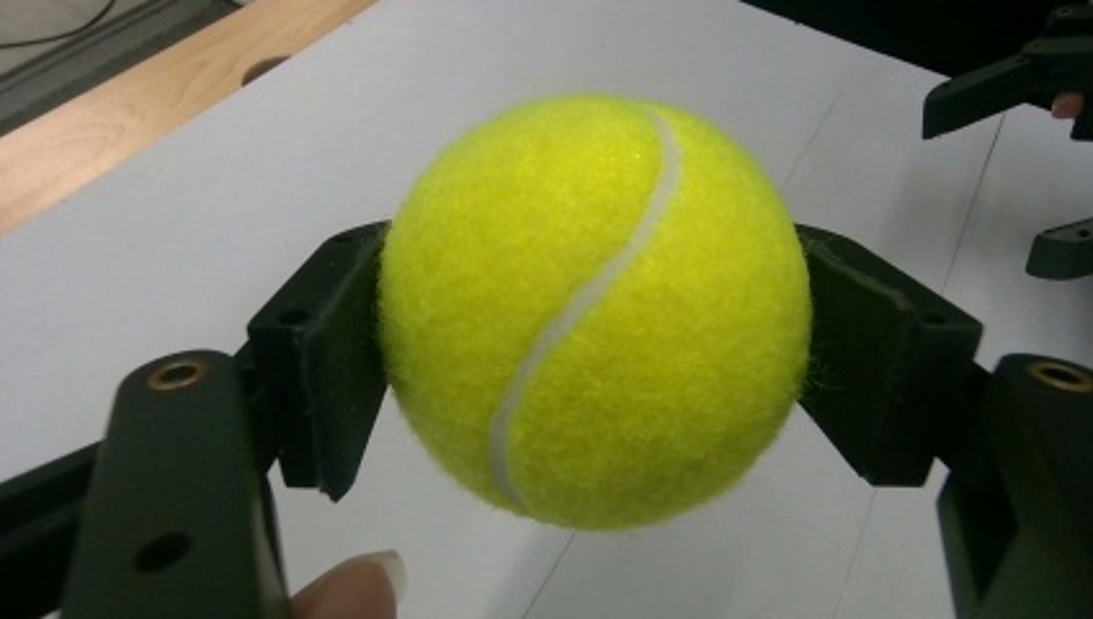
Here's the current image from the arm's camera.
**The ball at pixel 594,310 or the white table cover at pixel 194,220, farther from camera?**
white table cover

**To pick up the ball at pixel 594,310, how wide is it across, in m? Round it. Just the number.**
0.07

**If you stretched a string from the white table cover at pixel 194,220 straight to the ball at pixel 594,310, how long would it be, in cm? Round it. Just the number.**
28

